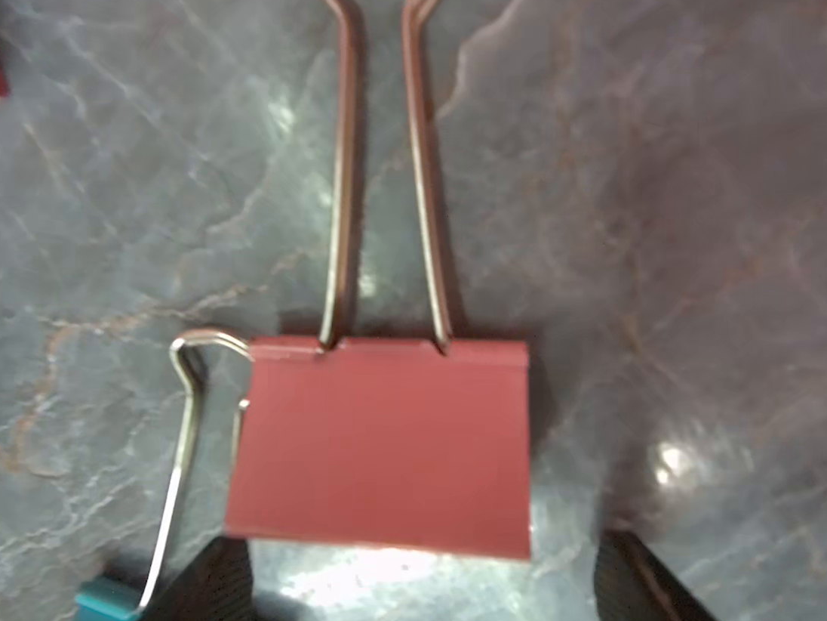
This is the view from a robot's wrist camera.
Question: To line the hand up with the teal binder clip at pixel (x=110, y=604), how far left or right, and how far up or down? (Unit: cm) Digits only. Positive means right and up.
Answer: -6.9, -2.4

Question: How far into the scene is the teal binder clip at pixel (x=110, y=604), counting from the camera? (Unit: cm) Digits only.
Answer: 11.4

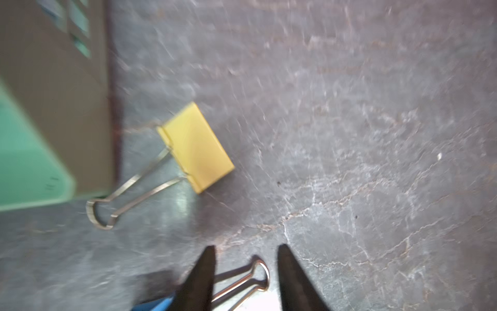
Question: To line the hand up with the yellow clip at pixel (x=187, y=134), how far left or right, and how far up or down? (Unit: cm) Digits only. Use signs: + is right and up.
Answer: -4.1, 4.5

Question: How far into the scene is the yellow clip at pixel (x=187, y=134), counting from the camera? (Unit: cm) Digits only.
Answer: 12.0

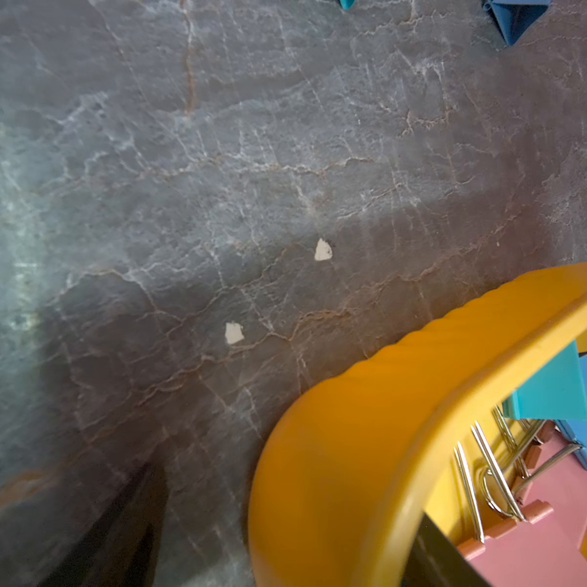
Question: How far into the scene is the teal binder clip at pixel (x=551, y=396), counting from the camera? (Unit: cm) Digits only.
Answer: 14.7

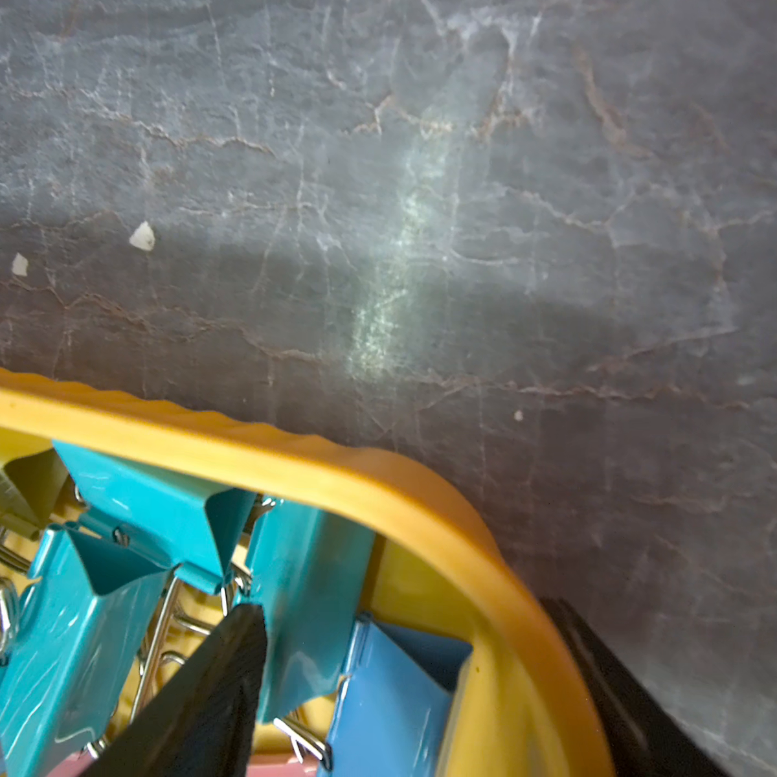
Question: How far into the scene is the teal wedge-shaped clip at pixel (x=49, y=697), counting from the camera? (Unit: cm) Digits only.
Answer: 10.7

